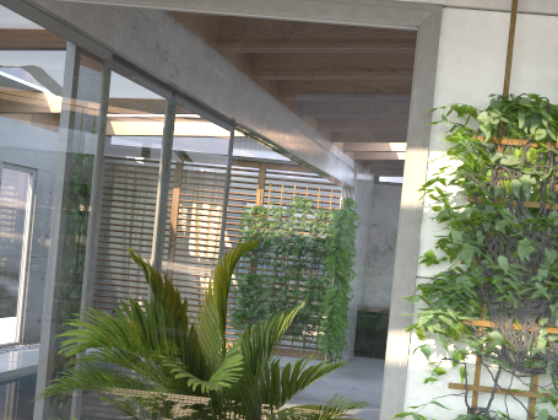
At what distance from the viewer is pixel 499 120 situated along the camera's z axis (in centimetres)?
371

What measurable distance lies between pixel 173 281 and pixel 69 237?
1.40ft

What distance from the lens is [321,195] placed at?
3.97 metres

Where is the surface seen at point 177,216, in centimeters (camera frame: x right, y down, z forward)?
(-37, 3, 407)

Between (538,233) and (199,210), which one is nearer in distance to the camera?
(538,233)

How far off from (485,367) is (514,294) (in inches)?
12.7

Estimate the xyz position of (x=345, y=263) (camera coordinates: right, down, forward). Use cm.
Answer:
(24, 19, 394)

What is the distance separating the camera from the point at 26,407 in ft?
13.6

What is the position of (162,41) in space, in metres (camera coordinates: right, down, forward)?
(-0.42, -0.61, 4.11)

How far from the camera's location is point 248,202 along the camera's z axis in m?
4.02

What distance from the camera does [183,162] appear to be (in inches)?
160

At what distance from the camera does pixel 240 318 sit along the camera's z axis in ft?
13.1

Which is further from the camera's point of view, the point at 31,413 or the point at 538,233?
the point at 31,413

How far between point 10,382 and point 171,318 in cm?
66

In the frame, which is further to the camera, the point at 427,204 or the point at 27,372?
the point at 27,372

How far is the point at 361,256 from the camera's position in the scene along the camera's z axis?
3.93 m

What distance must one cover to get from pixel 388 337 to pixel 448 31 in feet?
3.65

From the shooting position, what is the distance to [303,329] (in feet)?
13.0

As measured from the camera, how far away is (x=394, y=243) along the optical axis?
391 centimetres

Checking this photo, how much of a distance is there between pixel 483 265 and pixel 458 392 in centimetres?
49

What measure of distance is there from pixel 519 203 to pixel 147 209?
137 cm
